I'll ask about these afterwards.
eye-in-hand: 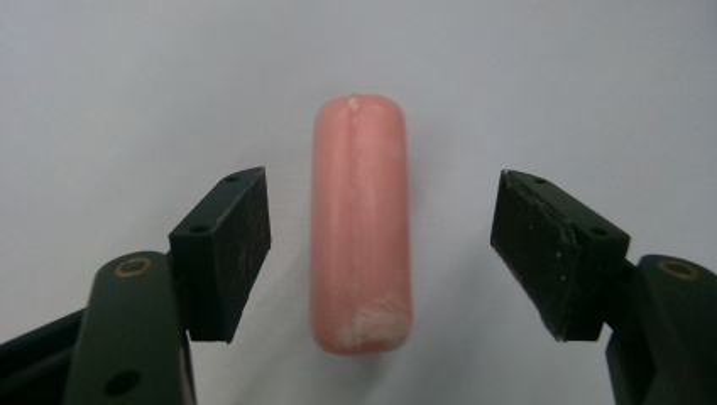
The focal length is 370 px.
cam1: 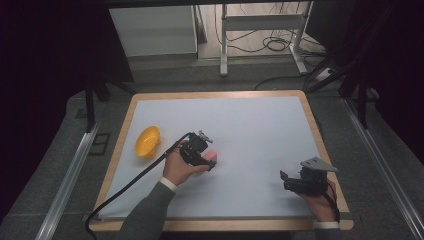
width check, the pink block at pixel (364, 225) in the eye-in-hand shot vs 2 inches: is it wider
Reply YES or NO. NO
